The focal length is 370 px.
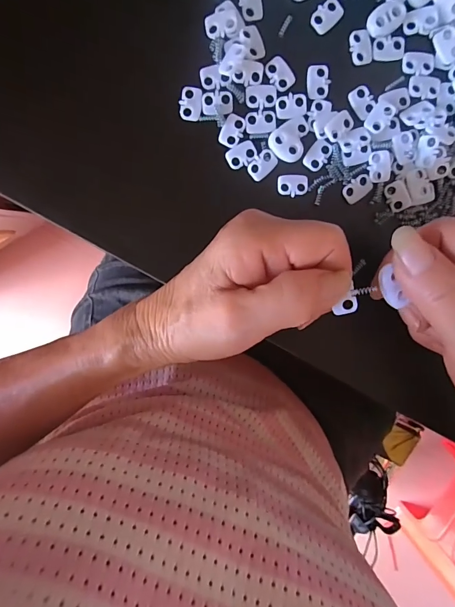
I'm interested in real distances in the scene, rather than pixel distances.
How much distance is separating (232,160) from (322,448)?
27.2 centimetres

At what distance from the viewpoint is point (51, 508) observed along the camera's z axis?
0.164 metres

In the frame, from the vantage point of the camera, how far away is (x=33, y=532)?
15.4cm

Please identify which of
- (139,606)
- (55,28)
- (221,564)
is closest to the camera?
(139,606)

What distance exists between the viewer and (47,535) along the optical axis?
0.506 ft

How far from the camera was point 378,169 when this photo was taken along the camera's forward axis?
9.08 inches

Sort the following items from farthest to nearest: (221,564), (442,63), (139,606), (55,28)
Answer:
1. (55,28)
2. (442,63)
3. (221,564)
4. (139,606)

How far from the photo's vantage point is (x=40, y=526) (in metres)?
0.157

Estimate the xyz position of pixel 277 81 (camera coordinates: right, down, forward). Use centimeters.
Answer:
(3.0, -13.4, 22.5)

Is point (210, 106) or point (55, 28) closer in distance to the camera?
point (210, 106)

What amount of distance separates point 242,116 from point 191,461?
206 mm

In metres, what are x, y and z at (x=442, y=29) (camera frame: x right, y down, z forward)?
(0.126, -0.160, 0.219)

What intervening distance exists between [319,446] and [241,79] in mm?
308

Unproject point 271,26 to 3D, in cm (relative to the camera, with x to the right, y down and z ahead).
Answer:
(2.6, -16.3, 22.0)

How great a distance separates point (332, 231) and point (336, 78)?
0.116 meters

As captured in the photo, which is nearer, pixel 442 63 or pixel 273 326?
pixel 273 326

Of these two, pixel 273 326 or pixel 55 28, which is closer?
pixel 273 326

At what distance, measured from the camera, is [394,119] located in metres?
0.229

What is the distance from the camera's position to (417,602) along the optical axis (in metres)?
1.108

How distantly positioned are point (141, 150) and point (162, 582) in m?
0.391

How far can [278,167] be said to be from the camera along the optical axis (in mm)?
234

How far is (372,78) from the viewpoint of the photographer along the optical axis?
0.226 meters

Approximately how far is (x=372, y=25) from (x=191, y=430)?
273 millimetres
